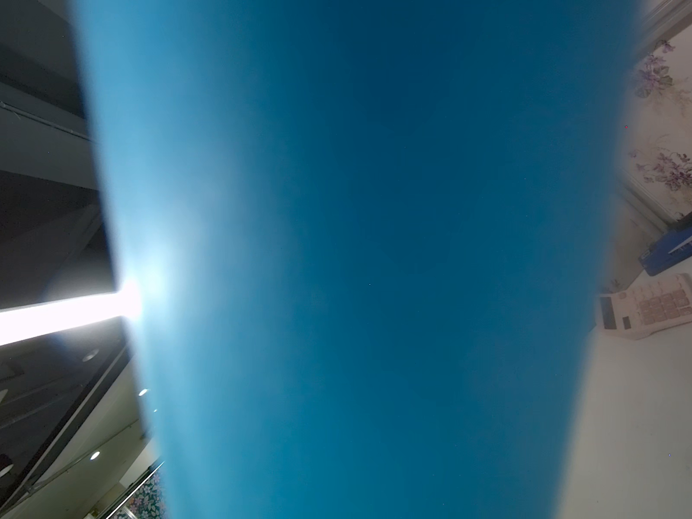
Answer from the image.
i need the depth for the surface at 661,265 Answer: 0.582 m
I'd like to know the distance between the surface at 688,314 and the surface at 304,467. Answer: 0.719 m
Which has the lower depth value, the surface at 304,467 or the surface at 688,314? Answer: the surface at 304,467
Estimate how far from the lens the surface at 653,493 is. Answer: 0.378 m
Range to the surface at 638,63? Answer: 0.492 m
which one closer to camera, the surface at 616,478 or the surface at 310,443? Answer: the surface at 310,443
How far is the surface at 661,265 to the surface at 638,63? Answer: 0.376 m
